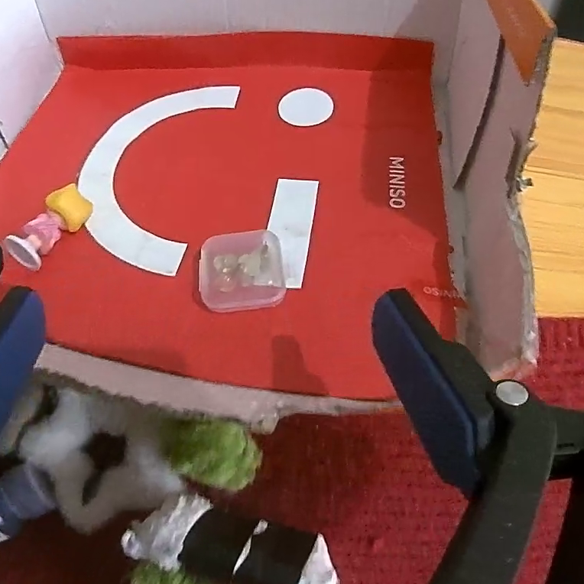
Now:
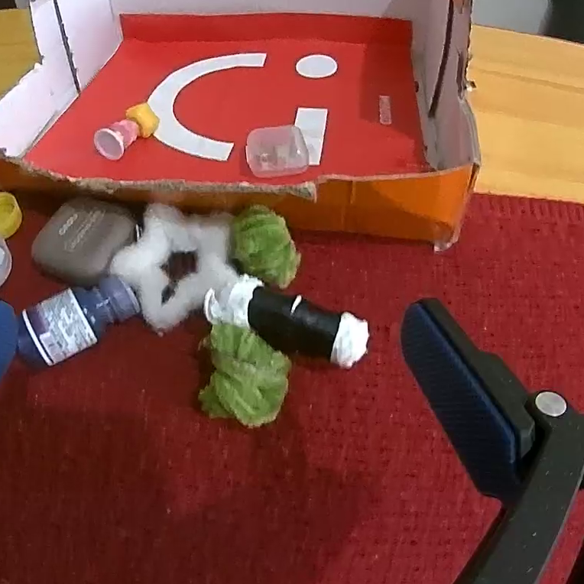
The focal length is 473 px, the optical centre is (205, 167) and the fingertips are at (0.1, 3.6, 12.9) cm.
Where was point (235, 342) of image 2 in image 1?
out of view
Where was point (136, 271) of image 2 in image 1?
[50, 457]
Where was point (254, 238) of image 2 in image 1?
[194, 456]
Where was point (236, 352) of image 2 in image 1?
out of view
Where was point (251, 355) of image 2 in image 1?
out of view
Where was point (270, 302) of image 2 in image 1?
[210, 546]
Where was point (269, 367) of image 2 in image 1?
out of view
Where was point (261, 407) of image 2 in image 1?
out of view
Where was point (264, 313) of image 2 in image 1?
[202, 558]
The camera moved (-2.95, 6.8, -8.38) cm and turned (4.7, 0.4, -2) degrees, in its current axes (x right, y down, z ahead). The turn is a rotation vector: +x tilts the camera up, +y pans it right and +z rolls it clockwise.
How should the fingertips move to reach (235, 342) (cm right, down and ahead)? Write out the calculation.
Match in image 1: out of view, so can't triangulate
Depth ≈ 17.2 cm
Right of the camera ≈ 1.1 cm
Down from the camera ≈ 6.7 cm
From the fingertips = (right, down, depth) - fingertips = (1.1, 6.7, 17.2) - (0.1, 3.6, 12.9) = (1.0, 3.1, 4.3) cm
Would the fingertips close on that exact spot? no
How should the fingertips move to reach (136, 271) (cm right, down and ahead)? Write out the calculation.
Match in image 1: (50, 457)
Lens distortion: too large to triangulate
Depth ≈ 21.8 cm
Right of the camera ≈ -3.3 cm
Down from the camera ≈ 4.9 cm
From the fingertips = (right, down, depth) - fingertips = (-3.3, 4.9, 21.8) - (0.1, 3.6, 12.9) = (-3.4, 1.3, 8.9) cm
Would the fingertips close on that exact spot? no
